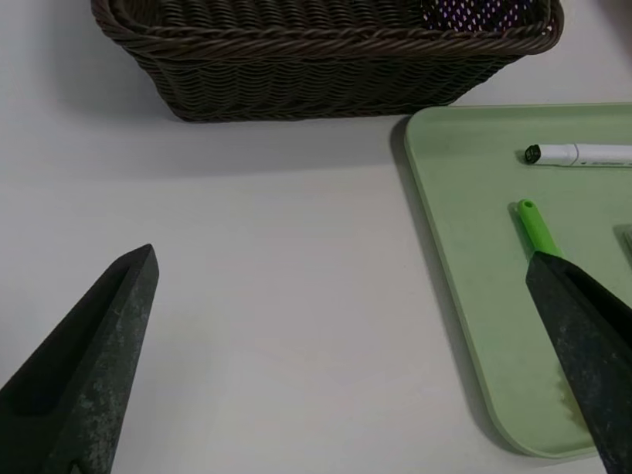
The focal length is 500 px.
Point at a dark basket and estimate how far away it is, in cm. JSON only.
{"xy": [244, 59], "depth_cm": 28.2}
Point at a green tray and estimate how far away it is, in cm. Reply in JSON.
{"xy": [467, 141], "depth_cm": 39.6}
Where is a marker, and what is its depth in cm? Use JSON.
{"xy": [577, 153], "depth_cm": 38.8}
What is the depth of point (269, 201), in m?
0.35
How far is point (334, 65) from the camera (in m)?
0.31
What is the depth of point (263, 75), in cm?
31.3
